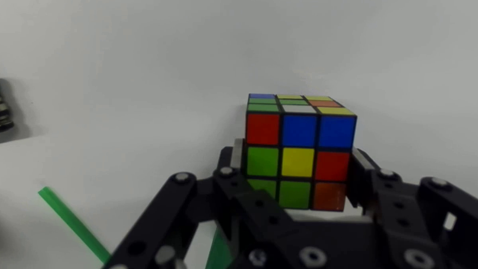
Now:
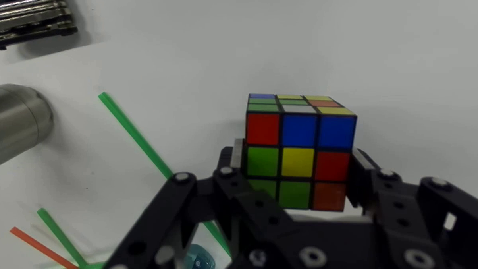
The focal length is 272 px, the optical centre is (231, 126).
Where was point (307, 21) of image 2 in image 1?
hidden
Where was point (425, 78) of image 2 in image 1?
hidden
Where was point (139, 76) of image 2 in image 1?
[84, 170]
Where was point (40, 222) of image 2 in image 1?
out of view
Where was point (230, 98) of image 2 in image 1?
hidden
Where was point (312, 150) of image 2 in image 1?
moved
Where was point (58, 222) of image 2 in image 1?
out of view
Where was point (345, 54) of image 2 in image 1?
hidden
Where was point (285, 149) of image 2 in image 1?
moved
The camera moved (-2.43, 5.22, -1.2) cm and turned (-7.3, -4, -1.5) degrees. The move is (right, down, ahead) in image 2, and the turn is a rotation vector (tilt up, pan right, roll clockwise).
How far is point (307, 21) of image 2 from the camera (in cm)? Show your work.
Same point in image 1: hidden, so can't triangulate
Estimated depth ~ 21.6 cm
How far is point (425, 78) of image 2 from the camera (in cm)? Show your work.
Same point in image 1: hidden, so can't triangulate
Estimated depth ~ 21.7 cm
